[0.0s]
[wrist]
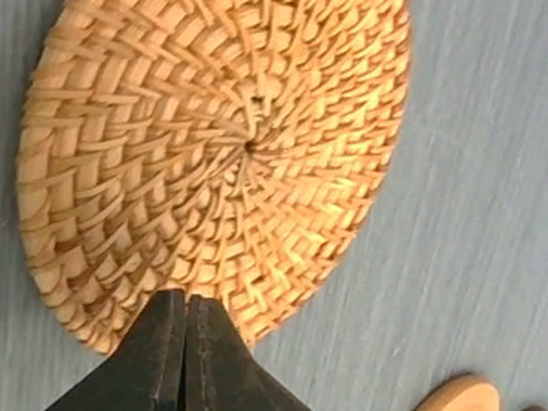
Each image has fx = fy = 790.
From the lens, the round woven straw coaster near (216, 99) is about 15 centimetres away.
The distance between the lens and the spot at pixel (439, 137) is 24 centimetres.
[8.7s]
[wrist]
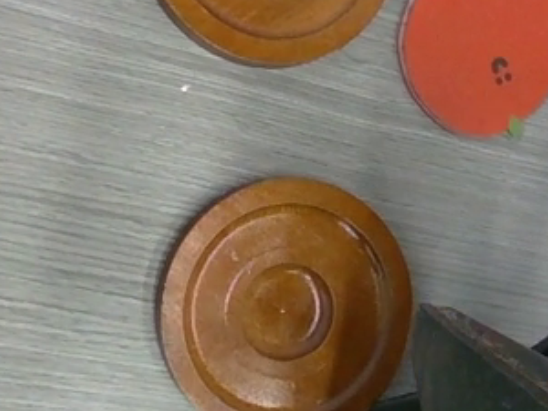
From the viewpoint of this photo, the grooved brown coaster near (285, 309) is 33 centimetres away.
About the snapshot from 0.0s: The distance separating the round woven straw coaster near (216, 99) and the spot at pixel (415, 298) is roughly 13 centimetres.
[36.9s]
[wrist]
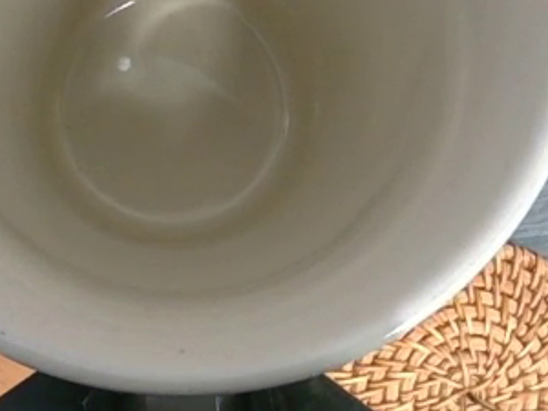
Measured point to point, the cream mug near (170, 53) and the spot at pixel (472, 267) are 10 centimetres apart.
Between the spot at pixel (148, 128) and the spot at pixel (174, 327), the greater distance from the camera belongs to the spot at pixel (148, 128).
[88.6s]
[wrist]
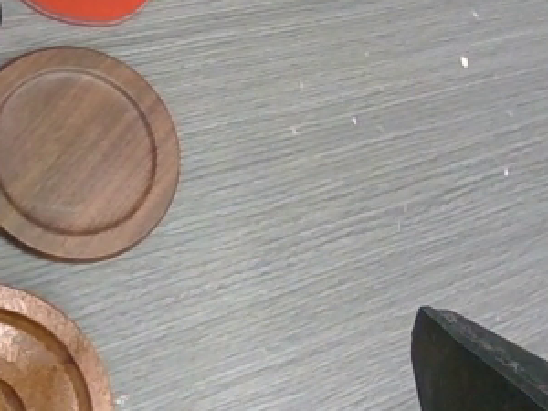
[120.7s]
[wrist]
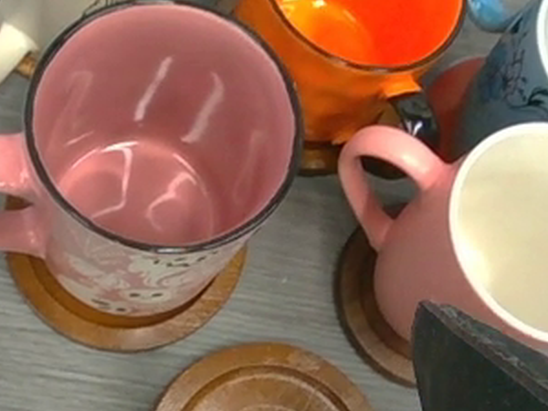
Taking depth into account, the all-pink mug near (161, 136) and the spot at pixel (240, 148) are 5 centimetres apart.
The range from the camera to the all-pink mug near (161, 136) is 34 centimetres.
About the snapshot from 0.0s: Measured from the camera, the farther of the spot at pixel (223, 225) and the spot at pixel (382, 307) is the spot at pixel (382, 307).
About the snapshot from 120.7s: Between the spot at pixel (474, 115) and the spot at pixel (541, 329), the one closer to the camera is the spot at pixel (541, 329).
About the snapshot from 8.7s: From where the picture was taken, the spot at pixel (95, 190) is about 31 centimetres away.
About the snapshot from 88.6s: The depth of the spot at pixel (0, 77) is 30 centimetres.
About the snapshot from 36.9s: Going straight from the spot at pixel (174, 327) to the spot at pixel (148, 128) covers 9 centimetres.
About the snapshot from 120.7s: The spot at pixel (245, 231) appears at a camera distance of 24 centimetres.
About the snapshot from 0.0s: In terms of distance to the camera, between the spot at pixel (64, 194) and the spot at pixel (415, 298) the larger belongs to the spot at pixel (415, 298).
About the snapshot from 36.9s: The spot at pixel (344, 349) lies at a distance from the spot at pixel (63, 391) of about 4 centimetres.
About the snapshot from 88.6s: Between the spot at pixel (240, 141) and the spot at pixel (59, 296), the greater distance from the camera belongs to the spot at pixel (240, 141).
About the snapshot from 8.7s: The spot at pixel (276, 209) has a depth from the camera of 32 centimetres.
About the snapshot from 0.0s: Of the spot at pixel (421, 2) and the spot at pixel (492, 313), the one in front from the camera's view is the spot at pixel (421, 2).
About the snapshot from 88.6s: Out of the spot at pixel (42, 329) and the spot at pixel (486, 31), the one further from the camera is the spot at pixel (486, 31).
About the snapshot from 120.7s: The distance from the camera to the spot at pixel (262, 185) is 27 centimetres.
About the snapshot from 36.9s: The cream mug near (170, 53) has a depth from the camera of 17 centimetres.
